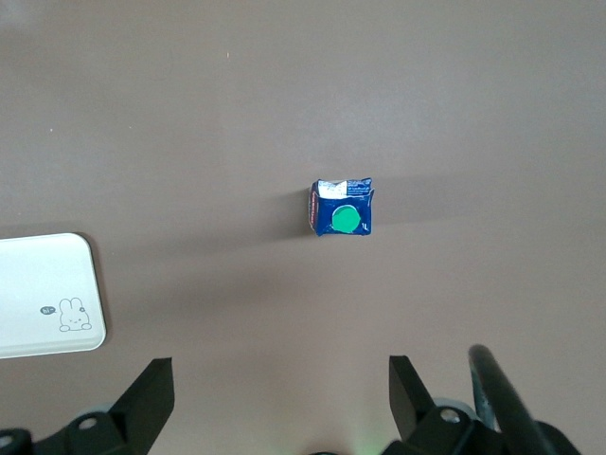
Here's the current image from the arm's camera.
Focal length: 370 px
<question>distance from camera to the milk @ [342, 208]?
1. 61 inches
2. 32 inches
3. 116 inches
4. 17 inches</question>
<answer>4</answer>
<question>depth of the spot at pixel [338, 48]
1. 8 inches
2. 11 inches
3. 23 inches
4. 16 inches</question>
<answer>3</answer>
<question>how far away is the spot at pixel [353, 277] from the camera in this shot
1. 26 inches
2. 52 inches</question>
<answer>1</answer>
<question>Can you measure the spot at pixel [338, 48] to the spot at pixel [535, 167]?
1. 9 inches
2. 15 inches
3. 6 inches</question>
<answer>2</answer>
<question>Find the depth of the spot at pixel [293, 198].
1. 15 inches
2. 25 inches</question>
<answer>2</answer>
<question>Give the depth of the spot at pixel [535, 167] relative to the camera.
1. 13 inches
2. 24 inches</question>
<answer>2</answer>
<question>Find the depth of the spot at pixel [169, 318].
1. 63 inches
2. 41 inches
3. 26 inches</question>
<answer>3</answer>
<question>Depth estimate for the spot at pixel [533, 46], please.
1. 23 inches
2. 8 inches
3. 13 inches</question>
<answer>1</answer>
